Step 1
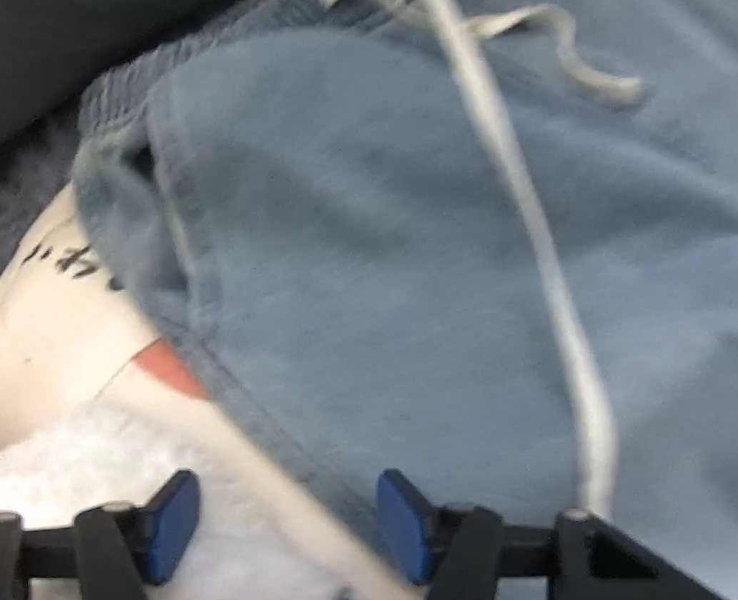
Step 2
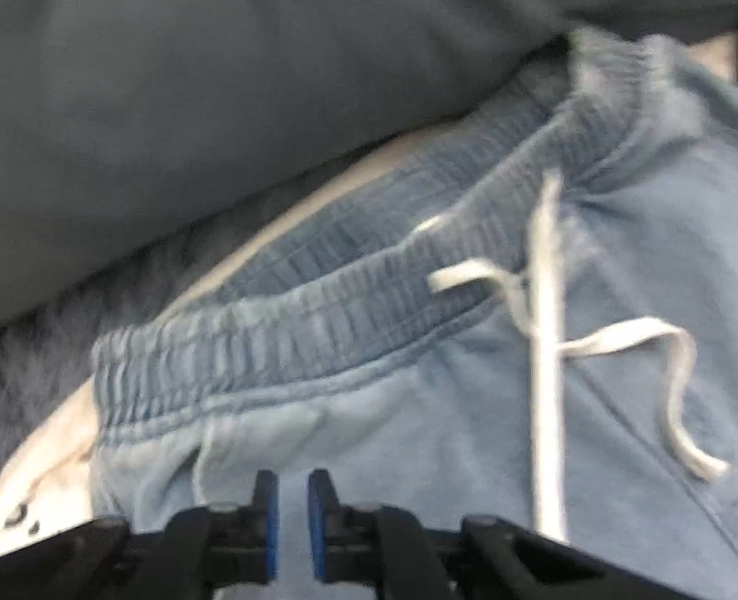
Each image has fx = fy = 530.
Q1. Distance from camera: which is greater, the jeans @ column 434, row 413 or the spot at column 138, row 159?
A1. The jeans @ column 434, row 413, by depth.

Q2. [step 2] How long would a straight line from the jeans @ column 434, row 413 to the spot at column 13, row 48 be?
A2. About 19.5cm.

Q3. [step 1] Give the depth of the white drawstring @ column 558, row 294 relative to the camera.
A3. Somewhere near 20.2cm.

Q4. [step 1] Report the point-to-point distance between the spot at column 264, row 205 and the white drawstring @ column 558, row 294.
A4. roughly 12.1cm

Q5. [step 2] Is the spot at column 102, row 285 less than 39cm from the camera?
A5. yes

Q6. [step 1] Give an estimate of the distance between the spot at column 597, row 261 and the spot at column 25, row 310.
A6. About 24.8cm.

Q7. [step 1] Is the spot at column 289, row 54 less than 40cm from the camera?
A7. yes

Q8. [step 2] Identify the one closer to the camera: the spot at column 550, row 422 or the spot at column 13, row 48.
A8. Pretty sure it's the spot at column 13, row 48.

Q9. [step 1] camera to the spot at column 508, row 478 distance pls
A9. The camera is 18.2cm from the spot at column 508, row 478.

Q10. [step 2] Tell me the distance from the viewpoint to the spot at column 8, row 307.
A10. The depth is 16.9cm.

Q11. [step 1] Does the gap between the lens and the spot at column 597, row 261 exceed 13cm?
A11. yes

